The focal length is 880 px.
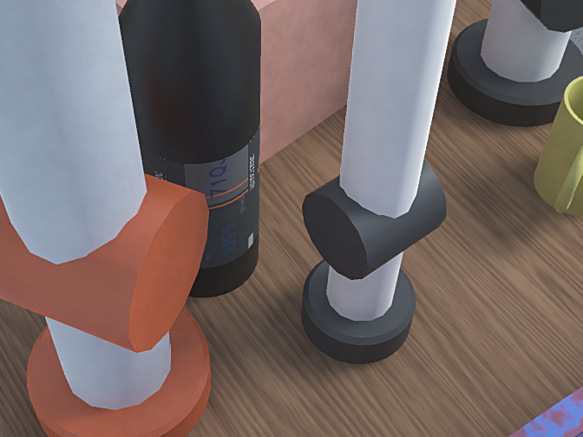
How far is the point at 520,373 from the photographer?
655mm

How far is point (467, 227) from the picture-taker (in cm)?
74.1

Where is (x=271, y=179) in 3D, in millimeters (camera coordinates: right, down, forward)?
(-17, -34, 767)

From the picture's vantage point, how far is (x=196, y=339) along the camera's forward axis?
622 millimetres

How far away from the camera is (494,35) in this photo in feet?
2.592

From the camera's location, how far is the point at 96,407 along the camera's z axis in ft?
1.925

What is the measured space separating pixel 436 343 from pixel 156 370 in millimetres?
219

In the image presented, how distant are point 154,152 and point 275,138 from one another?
0.218m

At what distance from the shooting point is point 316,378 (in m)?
0.646

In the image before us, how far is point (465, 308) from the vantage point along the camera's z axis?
689mm

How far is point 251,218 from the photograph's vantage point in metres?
0.646

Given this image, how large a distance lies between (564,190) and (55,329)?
1.315 ft

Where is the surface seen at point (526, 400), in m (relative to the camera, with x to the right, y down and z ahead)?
(0.171, 0.132, 0.641)

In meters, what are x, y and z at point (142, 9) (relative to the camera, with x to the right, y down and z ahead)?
(-0.085, -0.119, 0.501)

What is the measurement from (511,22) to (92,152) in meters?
0.484

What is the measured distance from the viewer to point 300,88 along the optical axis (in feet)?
2.468

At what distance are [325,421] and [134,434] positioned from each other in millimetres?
137
